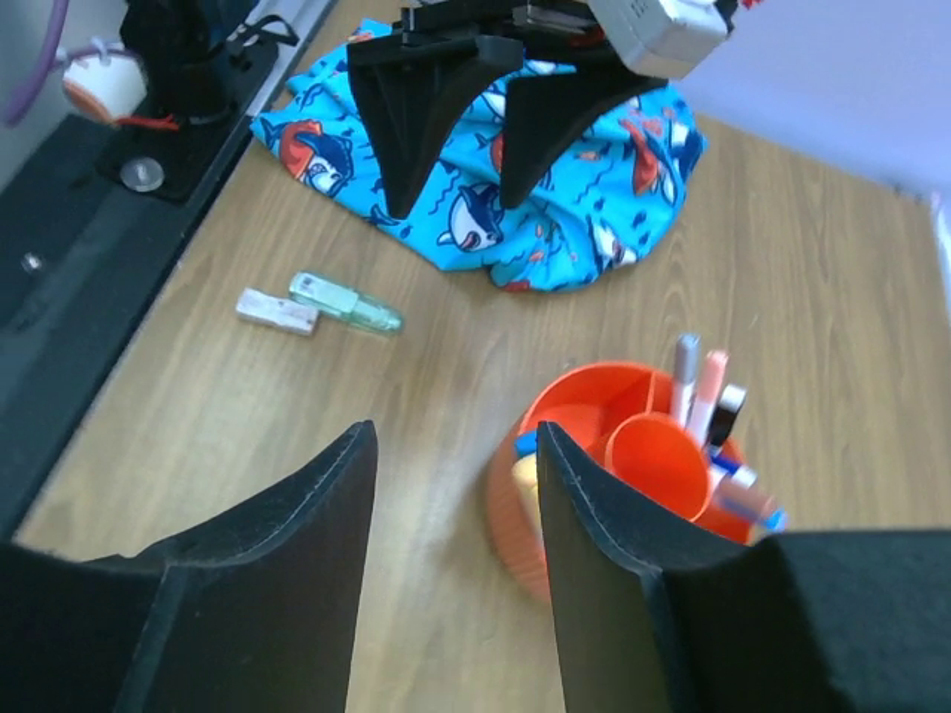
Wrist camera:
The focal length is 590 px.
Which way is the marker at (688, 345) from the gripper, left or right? right
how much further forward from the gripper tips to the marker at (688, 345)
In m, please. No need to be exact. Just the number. 0.14
